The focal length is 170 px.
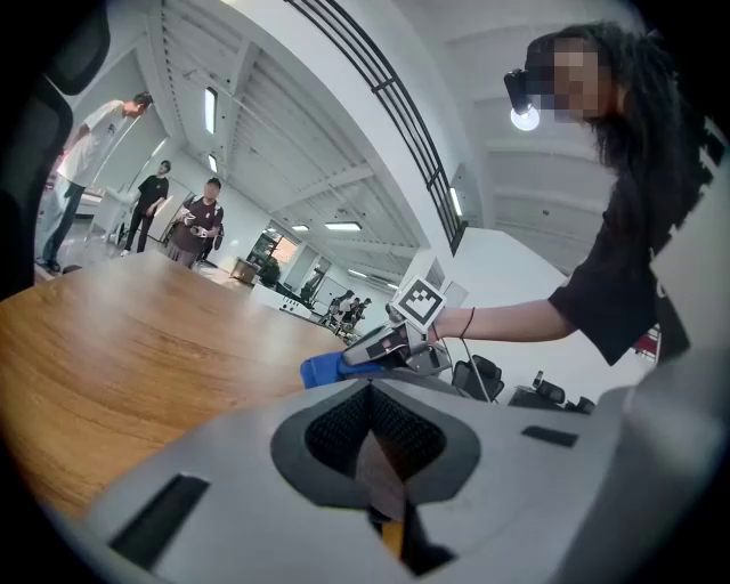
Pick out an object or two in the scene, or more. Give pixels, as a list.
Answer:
- strap (382, 479)

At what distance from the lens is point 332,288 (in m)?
5.81

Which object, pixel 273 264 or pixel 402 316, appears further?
pixel 273 264

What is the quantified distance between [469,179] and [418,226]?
3.08 meters

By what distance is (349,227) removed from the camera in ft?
10.81

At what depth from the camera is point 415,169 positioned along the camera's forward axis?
189.6 cm

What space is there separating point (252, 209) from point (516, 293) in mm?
6944

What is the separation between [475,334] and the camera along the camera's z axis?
268mm

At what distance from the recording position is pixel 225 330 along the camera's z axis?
0.36 metres

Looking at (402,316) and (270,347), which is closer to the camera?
(402,316)

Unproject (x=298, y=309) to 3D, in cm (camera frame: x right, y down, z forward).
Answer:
(-176.0, 38.8, 411.7)

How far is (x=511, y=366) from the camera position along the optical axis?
2.03 m

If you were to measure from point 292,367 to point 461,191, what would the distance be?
6.56 meters

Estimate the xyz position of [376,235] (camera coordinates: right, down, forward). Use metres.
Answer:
(0.193, -1.363, 3.864)

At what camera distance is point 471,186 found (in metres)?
3.83

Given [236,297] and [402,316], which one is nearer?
[402,316]

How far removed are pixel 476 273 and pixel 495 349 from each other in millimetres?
1445

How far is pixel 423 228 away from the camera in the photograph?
2.35m
